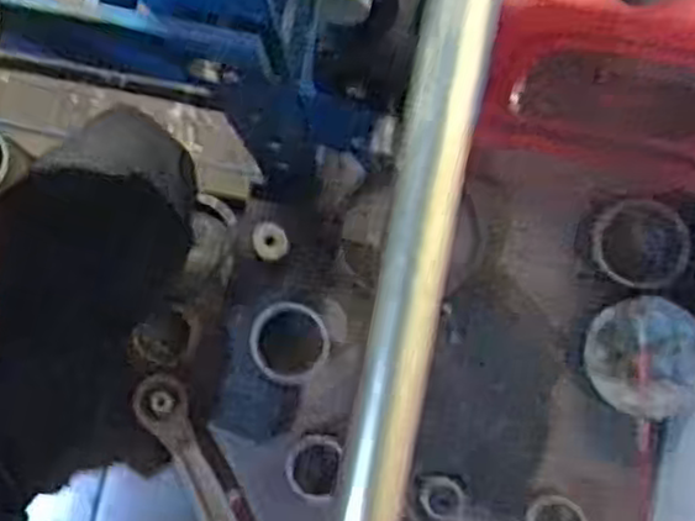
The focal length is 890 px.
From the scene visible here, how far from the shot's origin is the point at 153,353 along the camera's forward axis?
1.009 m

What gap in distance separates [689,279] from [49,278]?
0.670m

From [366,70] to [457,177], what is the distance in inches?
6.06

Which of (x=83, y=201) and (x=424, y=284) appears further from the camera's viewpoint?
(x=83, y=201)

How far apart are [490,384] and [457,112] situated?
0.698 meters

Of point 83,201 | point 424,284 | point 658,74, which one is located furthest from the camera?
point 658,74

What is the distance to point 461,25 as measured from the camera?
422mm

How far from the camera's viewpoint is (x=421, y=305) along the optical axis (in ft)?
1.386

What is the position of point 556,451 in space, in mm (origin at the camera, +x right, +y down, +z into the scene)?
(227, 210, 1041)

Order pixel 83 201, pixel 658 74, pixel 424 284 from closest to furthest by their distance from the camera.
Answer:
pixel 424 284, pixel 83 201, pixel 658 74

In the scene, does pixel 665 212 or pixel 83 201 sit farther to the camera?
pixel 665 212

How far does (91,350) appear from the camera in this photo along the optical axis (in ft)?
2.670

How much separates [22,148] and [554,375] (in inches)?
27.36

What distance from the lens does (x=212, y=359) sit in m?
1.043

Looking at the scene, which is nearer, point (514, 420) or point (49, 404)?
point (49, 404)

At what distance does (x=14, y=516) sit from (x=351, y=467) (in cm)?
48.8

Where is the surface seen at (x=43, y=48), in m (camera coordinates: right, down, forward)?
(-0.374, -0.261, 1.055)

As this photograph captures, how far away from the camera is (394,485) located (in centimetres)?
42.7

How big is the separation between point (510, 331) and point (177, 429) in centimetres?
40.5

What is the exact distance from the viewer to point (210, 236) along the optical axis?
1.060 metres

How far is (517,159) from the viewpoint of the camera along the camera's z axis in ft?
3.490

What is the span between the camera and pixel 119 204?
789 mm

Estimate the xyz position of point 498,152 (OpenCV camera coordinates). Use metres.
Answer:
(0.174, -0.128, 1.071)
